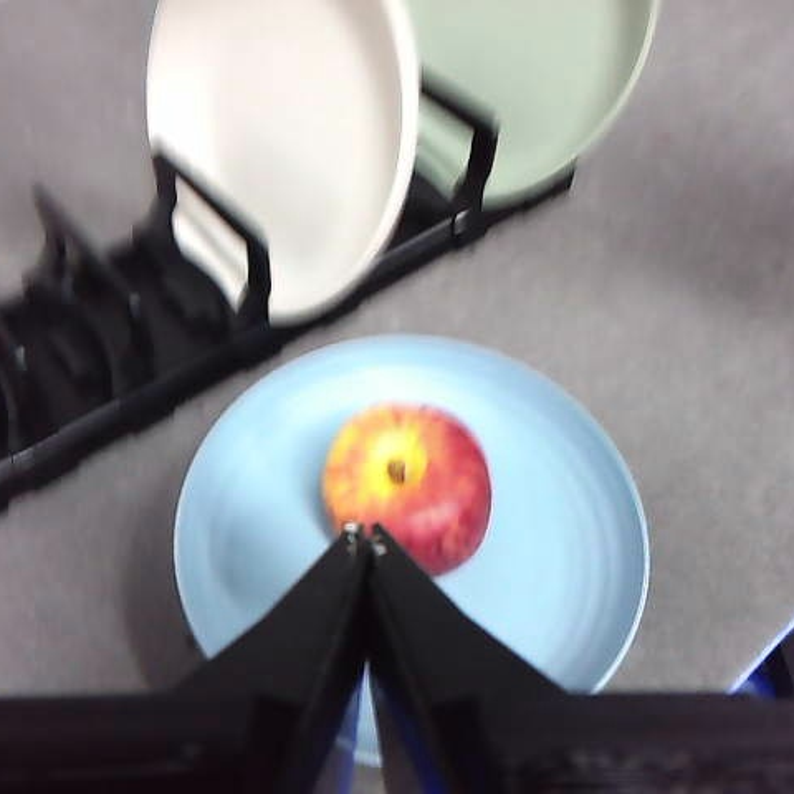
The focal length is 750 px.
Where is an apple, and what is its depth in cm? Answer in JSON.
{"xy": [406, 470], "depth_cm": 28.6}
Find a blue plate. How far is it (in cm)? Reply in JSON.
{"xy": [553, 583], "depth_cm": 32.8}
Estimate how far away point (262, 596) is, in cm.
32.8
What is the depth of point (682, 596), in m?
0.329
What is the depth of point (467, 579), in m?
0.330
